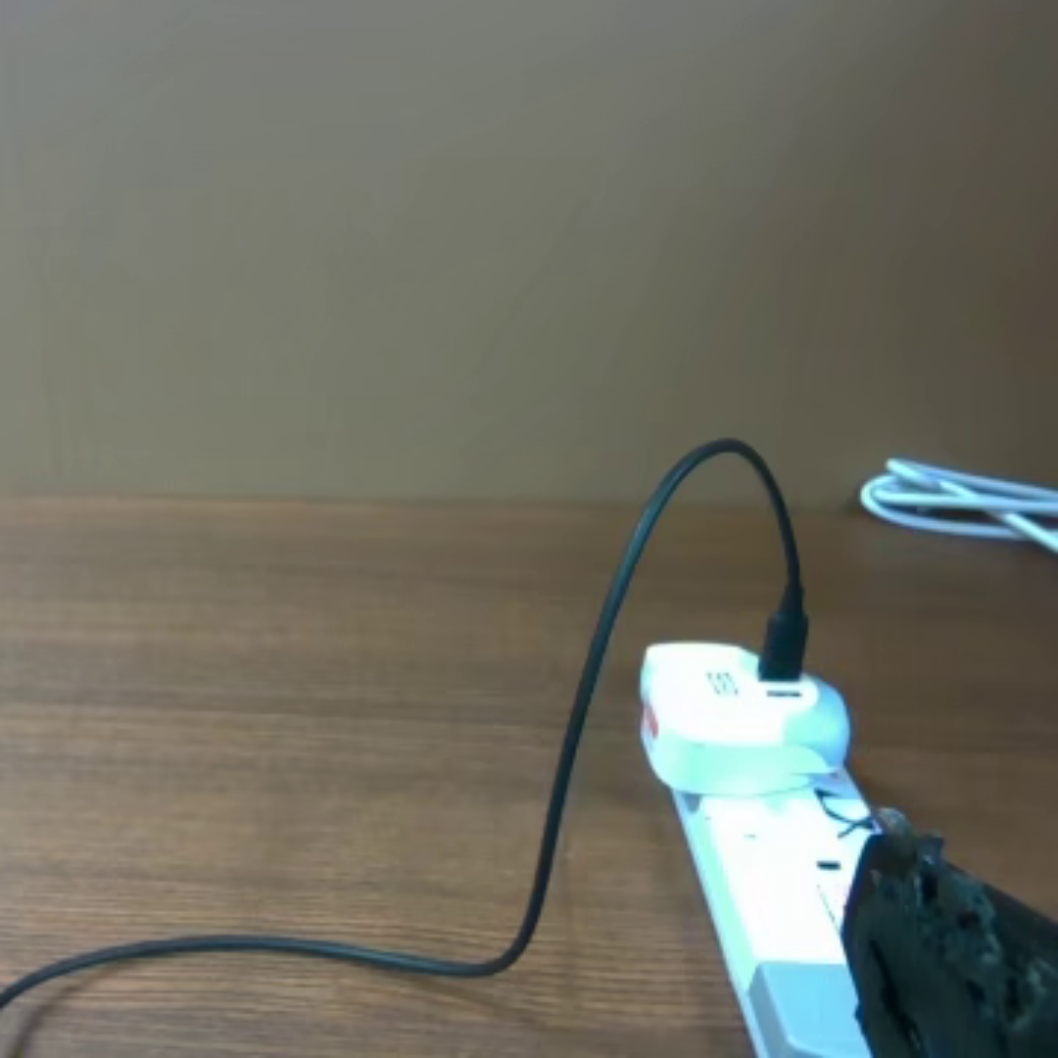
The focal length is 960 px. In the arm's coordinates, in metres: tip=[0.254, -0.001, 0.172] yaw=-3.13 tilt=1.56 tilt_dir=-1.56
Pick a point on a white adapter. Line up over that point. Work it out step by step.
White adapter: pixel (739, 721)
Going straight down, the gripper lands: below the image
Offset right in the image ≈ 0.125 m
Offset up in the image ≈ 0.207 m
Image right, in the arm's axes = (cos(yaw), sin(yaw)) = (cos(-3.13), sin(-3.13)) = (-1.000, -0.012)
Image up, in the arm's axes = (-sin(yaw), cos(yaw)) = (0.012, -1.000)
Move = offset right × image right + offset up × image up = 0.125 × (-1.000, -0.012) + 0.207 × (0.012, -1.000) = (-0.123, -0.208) m
Goal = tip + move = (0.254, -0.001) + (-0.123, -0.208) = (0.131, -0.209) m
Distance to move = √((-0.123)² + (-0.208)²) = 0.242 m
Lined up already (within 0.02 m)? 0.242 ≥ 0.02, so no
